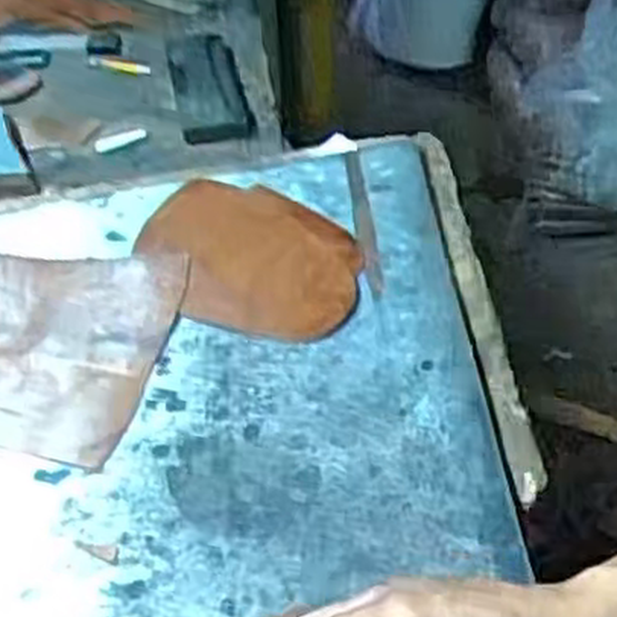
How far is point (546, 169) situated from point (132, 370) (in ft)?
4.67

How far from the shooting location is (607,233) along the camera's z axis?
6.216 ft

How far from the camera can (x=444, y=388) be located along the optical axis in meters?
0.58

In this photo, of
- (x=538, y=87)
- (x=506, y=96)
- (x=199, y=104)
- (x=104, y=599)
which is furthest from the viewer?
(x=506, y=96)

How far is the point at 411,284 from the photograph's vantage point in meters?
0.64

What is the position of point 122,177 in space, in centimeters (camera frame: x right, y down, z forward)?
(-13.7, -9.7, 77.0)

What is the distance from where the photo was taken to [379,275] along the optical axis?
646mm

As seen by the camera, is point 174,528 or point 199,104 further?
point 199,104

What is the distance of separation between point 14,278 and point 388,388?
0.27 m

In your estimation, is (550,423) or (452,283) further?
(550,423)

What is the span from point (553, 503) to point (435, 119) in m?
1.03

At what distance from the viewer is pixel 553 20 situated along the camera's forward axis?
6.836 feet

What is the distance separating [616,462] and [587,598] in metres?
1.29

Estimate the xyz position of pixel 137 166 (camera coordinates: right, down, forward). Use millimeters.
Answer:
(-128, -107, 784)

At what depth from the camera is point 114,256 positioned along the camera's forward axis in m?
0.69

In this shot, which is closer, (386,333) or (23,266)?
(386,333)

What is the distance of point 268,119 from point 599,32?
127.5 centimetres

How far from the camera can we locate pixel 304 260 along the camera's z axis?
657 millimetres

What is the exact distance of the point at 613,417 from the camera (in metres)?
1.70

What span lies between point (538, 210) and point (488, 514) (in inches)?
58.72

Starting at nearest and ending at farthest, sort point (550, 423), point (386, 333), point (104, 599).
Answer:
point (104, 599) → point (386, 333) → point (550, 423)

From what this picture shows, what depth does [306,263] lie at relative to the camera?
2.144 ft

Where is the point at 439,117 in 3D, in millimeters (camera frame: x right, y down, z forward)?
(292, -422, 2268)
